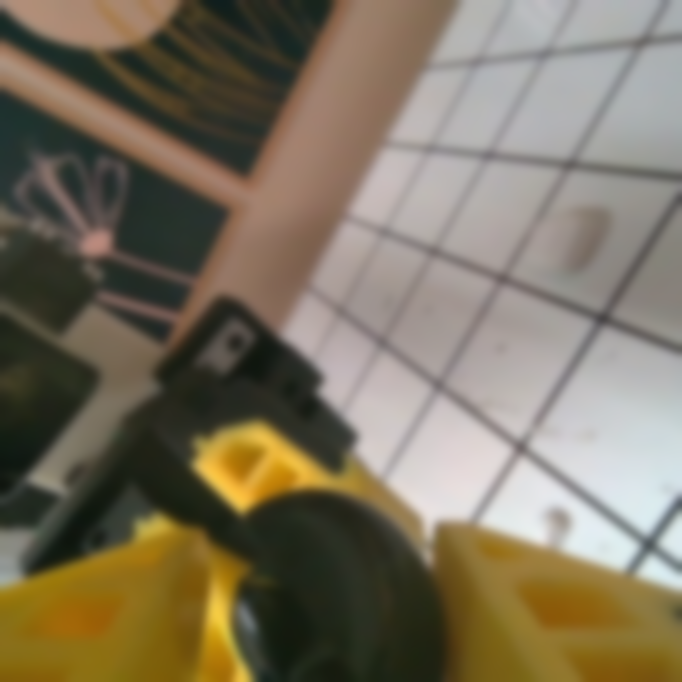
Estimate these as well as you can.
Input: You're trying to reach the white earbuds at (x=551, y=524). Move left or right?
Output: Right.
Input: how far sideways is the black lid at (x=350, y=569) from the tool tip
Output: Right 0.004 meters.
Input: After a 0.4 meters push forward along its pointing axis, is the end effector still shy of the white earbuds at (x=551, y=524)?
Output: Nope.
